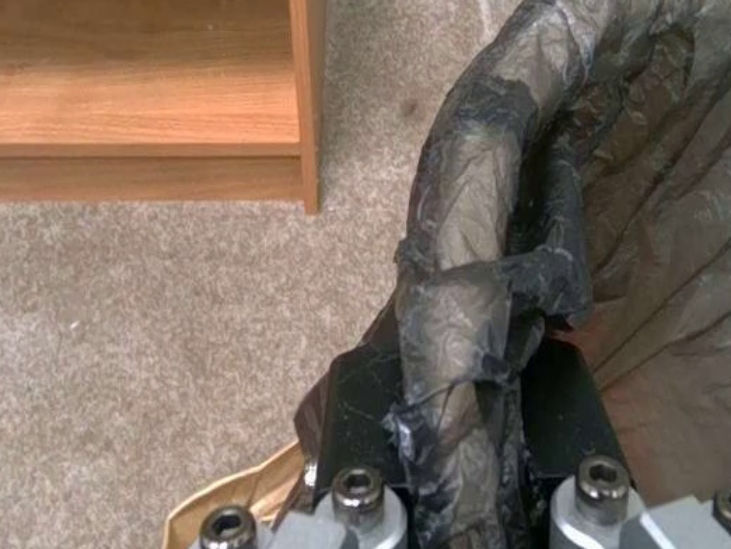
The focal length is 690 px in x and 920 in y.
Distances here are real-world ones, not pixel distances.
Q1. how far the spot at (177, 83) from the spot at (275, 48)
Roughly is fine.
A1. 0.10 meters

Q2. Between the spot at (275, 48) and the spot at (16, 356), which is nearer the lens?
A2. the spot at (16, 356)

Q3. which of the spot at (42, 235) and the spot at (128, 434) does the camera see from farther away
A3. the spot at (42, 235)

Q4. Compute the depth of the spot at (177, 83) in camera coordinates. Roughly is fine.
A4. 0.65 meters

Q5. In this picture, how far from the camera is the spot at (181, 62)? Roughly is fine.
A5. 0.66 meters

Q6. How far into the scene is the spot at (72, 158), counting from the camera? Roughly is fine.
A6. 0.63 meters

